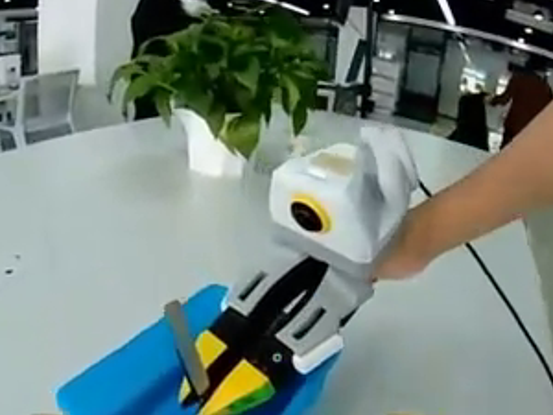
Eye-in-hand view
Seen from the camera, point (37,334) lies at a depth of twenty-nine centimetres.
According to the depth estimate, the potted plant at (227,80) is sixty-two centimetres from the camera.
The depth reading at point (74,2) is two hundred sixty-three centimetres.
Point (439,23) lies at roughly five hundred ten centimetres from the camera.
